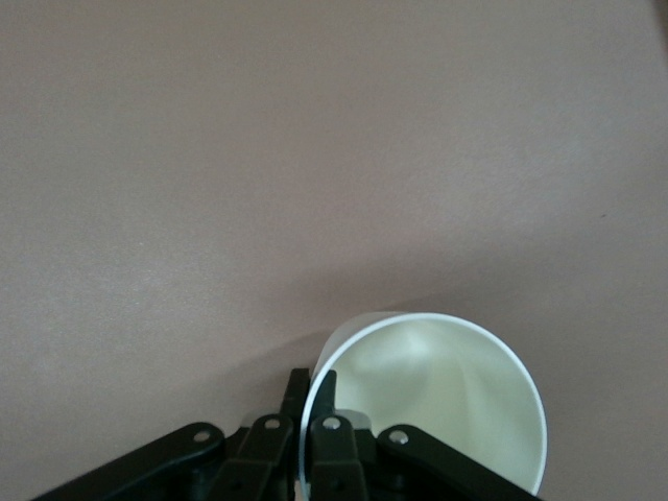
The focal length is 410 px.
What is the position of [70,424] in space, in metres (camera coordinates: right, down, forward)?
(-0.142, 0.090, 0.213)

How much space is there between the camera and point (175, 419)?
21.9 centimetres

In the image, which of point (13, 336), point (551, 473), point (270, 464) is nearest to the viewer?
point (270, 464)

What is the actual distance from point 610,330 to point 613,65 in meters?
0.178

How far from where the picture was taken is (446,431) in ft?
0.607

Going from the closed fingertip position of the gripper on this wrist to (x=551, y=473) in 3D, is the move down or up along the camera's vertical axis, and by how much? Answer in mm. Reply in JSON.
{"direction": "down", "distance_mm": 69}

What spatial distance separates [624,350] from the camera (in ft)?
0.830

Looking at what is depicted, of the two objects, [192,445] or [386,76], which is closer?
[192,445]

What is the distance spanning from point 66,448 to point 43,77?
0.205 m

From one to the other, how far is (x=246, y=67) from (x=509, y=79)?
168mm

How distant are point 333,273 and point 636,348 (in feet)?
0.651

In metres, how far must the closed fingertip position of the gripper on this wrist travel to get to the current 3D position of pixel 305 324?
0.072

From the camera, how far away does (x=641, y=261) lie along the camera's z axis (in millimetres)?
260

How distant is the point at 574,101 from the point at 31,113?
33.2 centimetres

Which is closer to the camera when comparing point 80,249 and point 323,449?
point 323,449

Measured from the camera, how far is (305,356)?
9.05 inches

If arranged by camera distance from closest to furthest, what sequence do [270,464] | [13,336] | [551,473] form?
[270,464], [13,336], [551,473]

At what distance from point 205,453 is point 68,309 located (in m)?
0.160

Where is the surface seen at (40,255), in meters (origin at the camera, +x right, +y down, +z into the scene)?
(-0.162, 0.000, 0.219)

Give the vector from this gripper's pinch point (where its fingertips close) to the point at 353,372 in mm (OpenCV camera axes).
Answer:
(18, -4, 36)

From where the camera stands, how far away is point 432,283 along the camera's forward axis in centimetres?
24.3

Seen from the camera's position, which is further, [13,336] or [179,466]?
[13,336]

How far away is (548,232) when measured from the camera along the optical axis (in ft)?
0.835

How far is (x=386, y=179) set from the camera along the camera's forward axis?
0.246 metres

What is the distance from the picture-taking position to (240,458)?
9.7 centimetres

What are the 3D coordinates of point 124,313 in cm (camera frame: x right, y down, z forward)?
(-11.7, 3.2, 22.1)

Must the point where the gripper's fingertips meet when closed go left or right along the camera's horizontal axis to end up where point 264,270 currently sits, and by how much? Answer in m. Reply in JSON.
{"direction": "left", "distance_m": 0.031}
